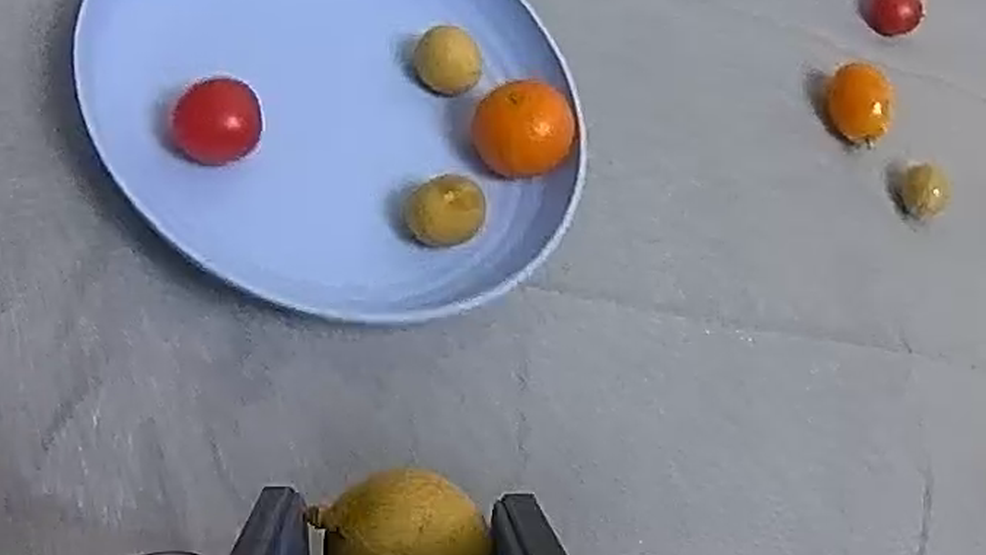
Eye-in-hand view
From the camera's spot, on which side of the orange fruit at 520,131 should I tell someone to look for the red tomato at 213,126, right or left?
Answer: left
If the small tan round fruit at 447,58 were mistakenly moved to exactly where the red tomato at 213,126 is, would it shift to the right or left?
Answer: left
